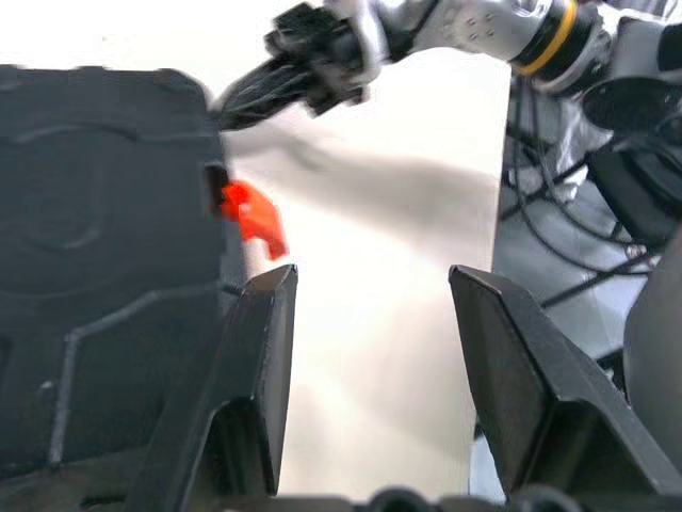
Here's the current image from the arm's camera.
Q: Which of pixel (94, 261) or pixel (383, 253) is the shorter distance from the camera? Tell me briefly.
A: Of pixel (94, 261) and pixel (383, 253), the shallower in depth is pixel (94, 261).
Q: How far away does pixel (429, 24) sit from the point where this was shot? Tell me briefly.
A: Pixel (429, 24) has a depth from the camera of 27.7cm.
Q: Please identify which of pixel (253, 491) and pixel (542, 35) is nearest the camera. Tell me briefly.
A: Comparing pixel (253, 491) and pixel (542, 35), the smaller distance from the camera belongs to pixel (253, 491).
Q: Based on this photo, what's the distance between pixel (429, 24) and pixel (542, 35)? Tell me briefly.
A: A string stretched from pixel (429, 24) to pixel (542, 35) would measure 7.2cm.
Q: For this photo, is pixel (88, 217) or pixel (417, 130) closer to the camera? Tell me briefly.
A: For pixel (88, 217) versus pixel (417, 130), closer to the camera is pixel (88, 217).
